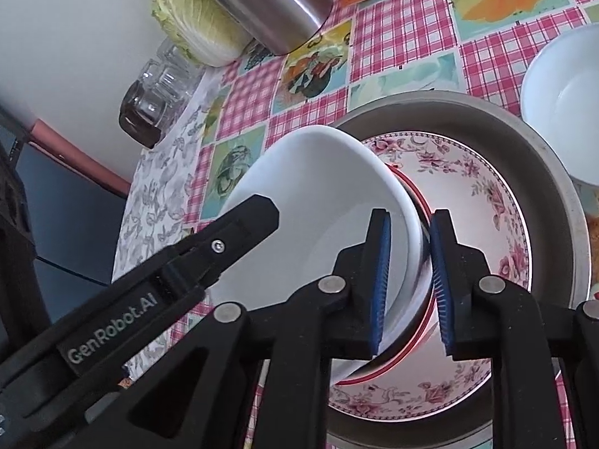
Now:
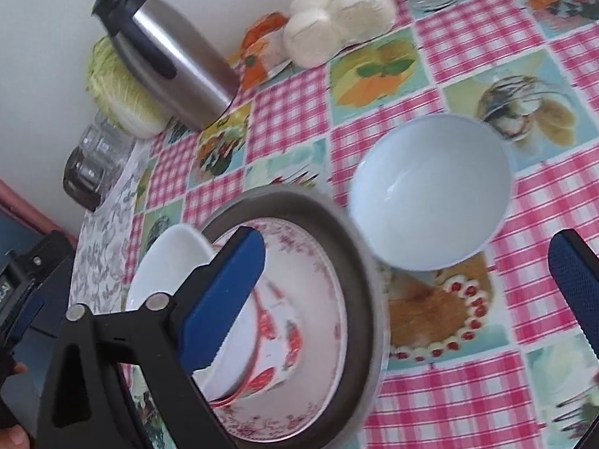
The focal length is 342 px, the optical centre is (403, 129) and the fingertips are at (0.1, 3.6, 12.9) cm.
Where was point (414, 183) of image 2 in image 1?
[586, 93]
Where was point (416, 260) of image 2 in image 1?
out of view
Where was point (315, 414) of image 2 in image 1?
[474, 379]
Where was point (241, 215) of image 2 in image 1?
[372, 128]
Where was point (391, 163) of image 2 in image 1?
[560, 70]
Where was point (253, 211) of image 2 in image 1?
[391, 122]
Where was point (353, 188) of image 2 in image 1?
[522, 95]
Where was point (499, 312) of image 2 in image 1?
out of view
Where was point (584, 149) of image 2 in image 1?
out of view
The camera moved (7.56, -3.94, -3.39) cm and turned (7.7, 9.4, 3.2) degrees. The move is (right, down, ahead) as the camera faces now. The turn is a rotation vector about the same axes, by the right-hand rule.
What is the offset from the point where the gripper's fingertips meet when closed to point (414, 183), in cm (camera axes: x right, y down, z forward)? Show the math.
In image 1: (586, 93)
Lens distortion: too large to triangulate
Depth ≈ 25.9 cm
Right of the camera = (x − centre x) × depth / focal length = (414 − 403) × 25.9 / 342 = 0.8 cm
Down from the camera = (y − centre y) × depth / focal length = (183 − 129) × 25.9 / 342 = 4.1 cm
From the fingertips = (right, down, depth) − fingertips = (0.8, 4.1, 25.9) − (0.1, 3.6, 12.9) = (0.7, 0.5, 13.0) cm
If I closed now, would that point be between the fingertips? no
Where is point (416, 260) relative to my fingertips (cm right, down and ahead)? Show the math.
In image 1: out of view, so can't triangulate
Depth ≈ 21.1 cm
Right of the camera ≈ 0.8 cm
Down from the camera ≈ 8.5 cm
From the fingertips = (right, down, depth) − fingertips = (0.8, 8.5, 21.1) − (0.1, 3.6, 12.9) = (0.7, 4.9, 8.2) cm
If I closed now, would that point be between the fingertips? no
